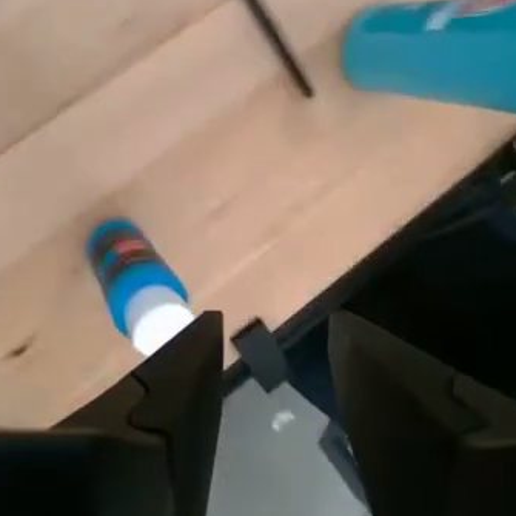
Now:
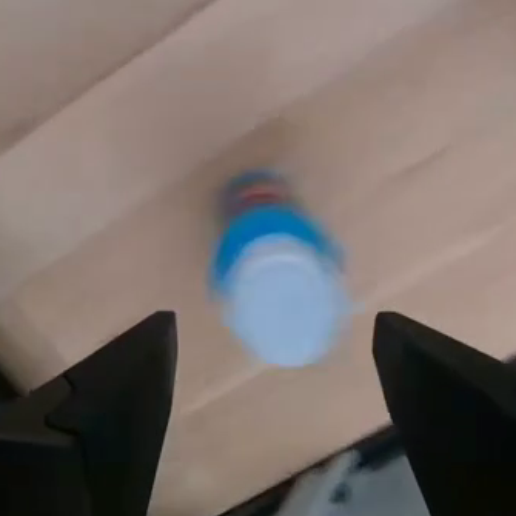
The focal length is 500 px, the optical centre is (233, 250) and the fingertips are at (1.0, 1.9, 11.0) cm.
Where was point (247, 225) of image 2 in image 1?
[132, 279]
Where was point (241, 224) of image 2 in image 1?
[130, 273]
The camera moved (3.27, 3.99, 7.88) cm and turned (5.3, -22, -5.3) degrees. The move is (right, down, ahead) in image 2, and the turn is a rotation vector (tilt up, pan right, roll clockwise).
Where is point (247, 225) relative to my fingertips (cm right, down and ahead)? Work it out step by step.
Match in image 1: (132, 279)
Lens distortion: small
Without the rotation = (132, 279) rotated by (-5.3, 22, 5.3) degrees = (322, 326)
Disparity in y = 326 − 225 = 101 px
Pixels from centre = 326 − 250 = 76 px
Depth = (focal length × move down − pixels from centre × move ahead) ÷ disparity = (500 × 3.99 − 76 × 7.88) ÷ 101 = (1995 − 598.88) ÷ 101 = 1396.12 ÷ 101 = 13.8 cm
Right of the camera = (x − centre x) × depth ÷ focal length = (247 − 233) × 13.8 ÷ 500 = 0.4 cm
Down from the camera = (y − centre y) × depth ÷ focal length = (225 − 250) × 13.8 ÷ 500 = -0.7 cm
Offset = (right, down, depth) − fingertips = (0.4, -0.7, 13.8) − (1.0, 1.9, 11.0) = (-0.6, -2.6, 2.8) cm
Between the fingers? no
